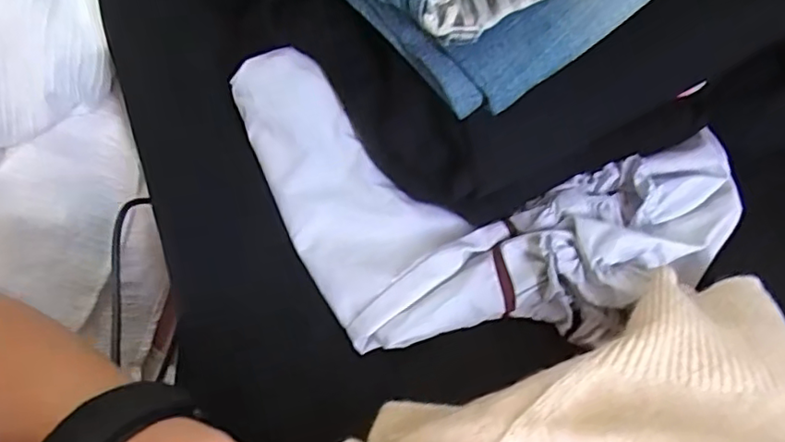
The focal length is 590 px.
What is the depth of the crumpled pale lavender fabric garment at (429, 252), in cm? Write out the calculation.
Opposite edges: (235, 104), (741, 204)
True size ~ 24.5 cm
Size in the image = sqrt((741 - 235)**2 + (204 - 104)**2) = 516 px
Depth = focal length * true size / size in the image = 590 * 24.5 / 516 = 28.0 cm
